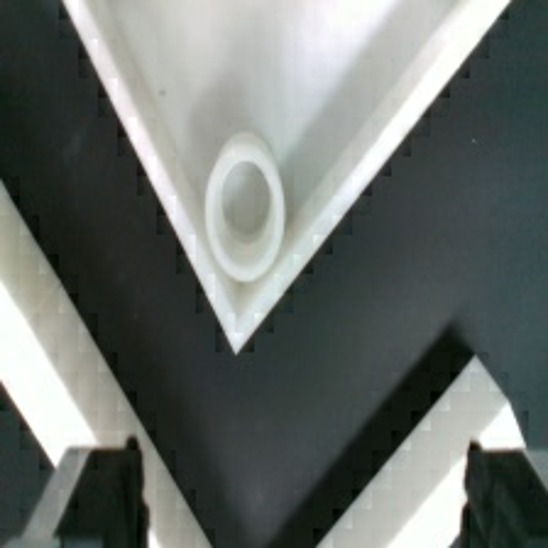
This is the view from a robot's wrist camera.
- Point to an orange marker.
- Not visible.
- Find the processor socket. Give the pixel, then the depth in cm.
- Processor socket not found.
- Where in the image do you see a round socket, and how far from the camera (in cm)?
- x=245, y=201, 18.4 centimetres
